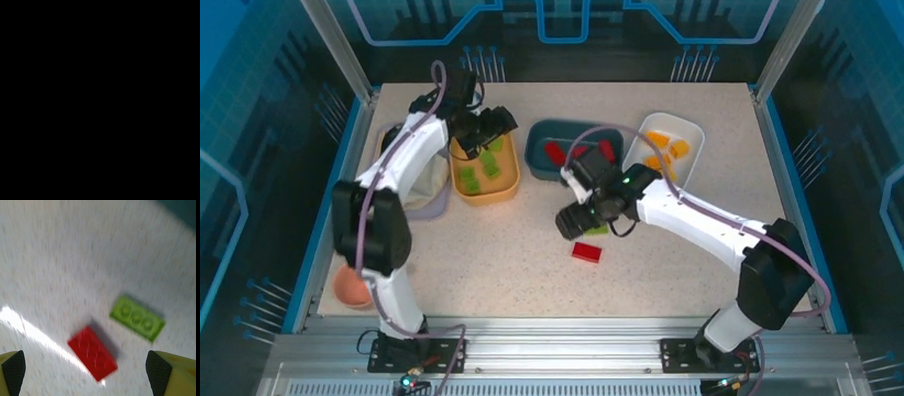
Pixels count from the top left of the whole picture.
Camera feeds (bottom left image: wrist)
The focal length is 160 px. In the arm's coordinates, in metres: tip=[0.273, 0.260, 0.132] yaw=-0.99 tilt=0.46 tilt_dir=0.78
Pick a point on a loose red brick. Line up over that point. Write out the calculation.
Loose red brick: at (92, 353)
Spot straight below the gripper: (94, 324)
Gap right in the image ≈ -0.001 m
Gap up in the image ≈ -0.031 m
Image right, in the arm's axes = (cos(yaw), sin(yaw)) = (cos(-0.99), sin(-0.99)) = (0.549, -0.836)
Image up, in the arm's axes = (-sin(yaw), cos(yaw)) = (0.836, 0.549)
Move = gap right × image right + gap up × image up = -0.001 × (0.549, -0.836) + (-0.031) × (0.836, 0.549) = (-0.026, -0.016) m
Target = tip + move = (0.273, 0.260) + (-0.026, -0.016) = (0.247, 0.244) m
Distance to move = √((-0.026)² + (-0.016)²) = 0.031 m
Lined up before the move (within 0.02 m)? 0.031 ≥ 0.02, so no
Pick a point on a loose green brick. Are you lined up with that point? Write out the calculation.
Loose green brick: at (137, 318)
Spot straight below the gripper: (94, 324)
Gap right in the image ≈ 0.054 m
Gap up in the image ≈ 0.010 m
Image right, in the arm's axes = (cos(yaw), sin(yaw)) = (cos(-0.99), sin(-0.99)) = (0.549, -0.836)
Image up, in the arm's axes = (-sin(yaw), cos(yaw)) = (0.836, 0.549)
Move = gap right × image right + gap up × image up = 0.054 × (0.549, -0.836) + 0.010 × (0.836, 0.549) = (0.038, -0.040) m
Target = tip + move = (0.273, 0.260) + (0.038, -0.040) = (0.311, 0.220) m
Distance to move = √(0.038² + (-0.040)²) = 0.055 m
Lined up (within 0.02 m)? 0.055 ≥ 0.02, so no
